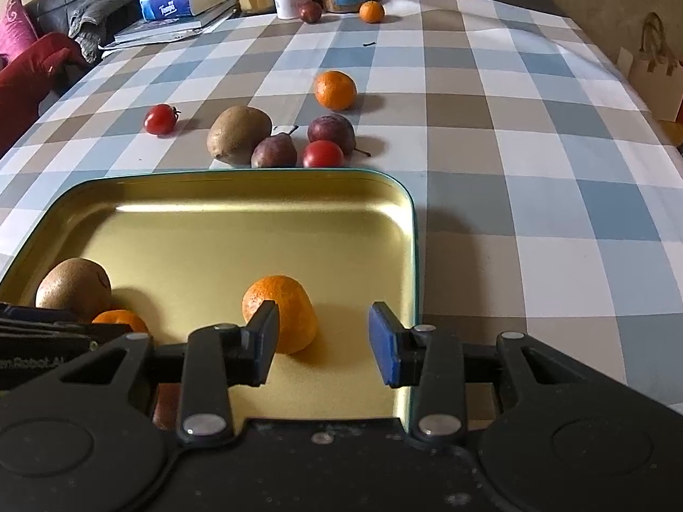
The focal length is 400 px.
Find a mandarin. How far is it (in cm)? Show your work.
Location: (336, 91)
Edge pixels: (313, 90), (357, 90)
Size in pixels = 357 − 313 = 44 px
True size ≈ 4.5 cm
Distance = focal length × true size ÷ size in pixels = 400 × 4.5 ÷ 44 = 40.9 cm
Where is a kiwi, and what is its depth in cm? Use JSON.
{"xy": [238, 134], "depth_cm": 33.5}
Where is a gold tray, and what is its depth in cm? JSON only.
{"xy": [408, 247], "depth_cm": 26.2}
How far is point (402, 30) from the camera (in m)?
0.55
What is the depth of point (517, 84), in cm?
41.3
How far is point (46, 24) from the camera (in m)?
1.67
